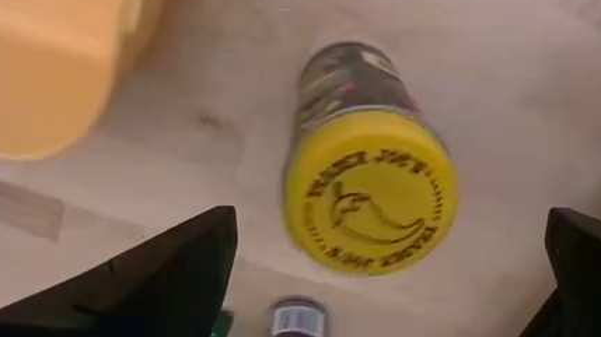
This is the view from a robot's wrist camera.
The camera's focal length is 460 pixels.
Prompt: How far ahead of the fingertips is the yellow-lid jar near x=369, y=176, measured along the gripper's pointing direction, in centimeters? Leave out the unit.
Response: 1.3

